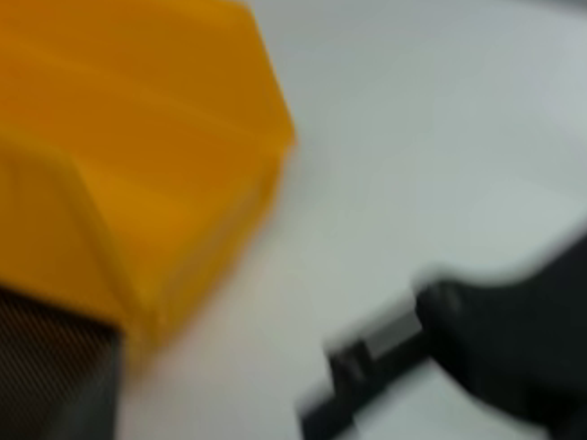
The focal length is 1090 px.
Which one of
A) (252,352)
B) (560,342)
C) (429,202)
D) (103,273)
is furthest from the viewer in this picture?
(429,202)

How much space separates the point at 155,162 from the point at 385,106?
6.48 inches

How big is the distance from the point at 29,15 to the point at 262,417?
9.07 inches

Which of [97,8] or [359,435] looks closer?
[359,435]

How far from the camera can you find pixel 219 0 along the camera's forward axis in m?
0.484

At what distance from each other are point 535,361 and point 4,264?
0.230 m

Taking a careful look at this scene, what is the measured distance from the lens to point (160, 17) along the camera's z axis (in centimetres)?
50.2

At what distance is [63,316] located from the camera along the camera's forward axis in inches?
13.55

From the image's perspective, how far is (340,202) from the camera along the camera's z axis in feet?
1.873

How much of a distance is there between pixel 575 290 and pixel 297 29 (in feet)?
1.293

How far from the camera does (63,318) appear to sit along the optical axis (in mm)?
344

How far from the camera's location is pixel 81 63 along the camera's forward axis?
0.537 metres

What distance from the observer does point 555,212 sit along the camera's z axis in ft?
1.919

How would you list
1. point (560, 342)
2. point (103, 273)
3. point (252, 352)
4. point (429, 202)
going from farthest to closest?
point (429, 202) → point (252, 352) → point (103, 273) → point (560, 342)

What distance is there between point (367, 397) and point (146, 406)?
13.5 cm

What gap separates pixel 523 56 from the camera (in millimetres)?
710

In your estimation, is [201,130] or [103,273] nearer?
[103,273]

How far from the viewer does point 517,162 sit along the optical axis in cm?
61.8

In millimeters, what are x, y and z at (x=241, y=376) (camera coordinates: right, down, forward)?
(-22, 67, 468)

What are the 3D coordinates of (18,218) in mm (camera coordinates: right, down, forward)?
(-107, -1, 425)

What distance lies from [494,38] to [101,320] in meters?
0.453

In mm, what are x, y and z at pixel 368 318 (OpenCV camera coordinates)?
(35, 46, 506)
